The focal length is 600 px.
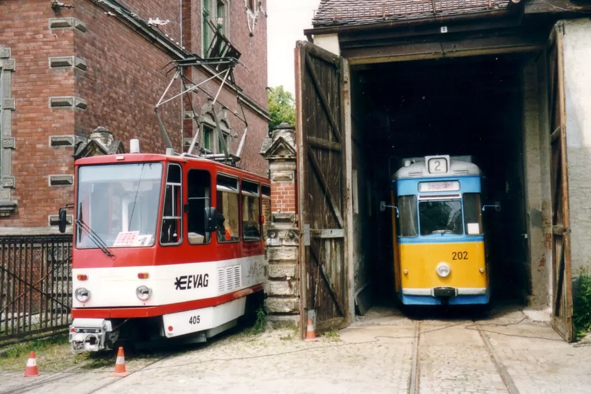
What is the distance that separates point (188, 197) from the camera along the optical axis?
29.2 ft

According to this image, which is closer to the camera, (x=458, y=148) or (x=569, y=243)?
(x=569, y=243)

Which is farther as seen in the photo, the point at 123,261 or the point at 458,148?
the point at 458,148

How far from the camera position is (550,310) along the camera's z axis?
1126 centimetres

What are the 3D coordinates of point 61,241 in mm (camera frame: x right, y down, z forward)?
(-4005, 765, 10297)

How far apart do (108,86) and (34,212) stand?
317cm

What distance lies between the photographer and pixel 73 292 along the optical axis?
8.47 m

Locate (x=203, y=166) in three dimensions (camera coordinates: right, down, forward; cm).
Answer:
(-142, -47, 926)

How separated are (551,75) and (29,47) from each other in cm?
947

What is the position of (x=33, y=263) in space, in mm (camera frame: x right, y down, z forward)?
(-4326, 1091, 9922)

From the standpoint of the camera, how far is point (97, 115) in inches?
484

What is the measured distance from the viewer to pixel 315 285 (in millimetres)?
9961

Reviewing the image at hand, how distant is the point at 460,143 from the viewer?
18984 millimetres

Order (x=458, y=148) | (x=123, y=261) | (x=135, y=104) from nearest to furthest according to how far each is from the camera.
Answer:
1. (x=123, y=261)
2. (x=135, y=104)
3. (x=458, y=148)

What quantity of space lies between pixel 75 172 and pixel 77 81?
336cm

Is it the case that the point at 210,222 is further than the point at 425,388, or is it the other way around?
the point at 210,222

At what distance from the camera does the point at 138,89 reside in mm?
14352

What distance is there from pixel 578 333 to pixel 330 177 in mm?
4679

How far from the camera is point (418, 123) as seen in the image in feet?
62.3

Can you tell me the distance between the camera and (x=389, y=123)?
62.1 feet

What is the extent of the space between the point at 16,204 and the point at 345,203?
618 centimetres

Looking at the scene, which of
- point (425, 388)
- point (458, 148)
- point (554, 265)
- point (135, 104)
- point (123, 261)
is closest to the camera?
point (425, 388)

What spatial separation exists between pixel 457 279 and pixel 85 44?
8.56 metres
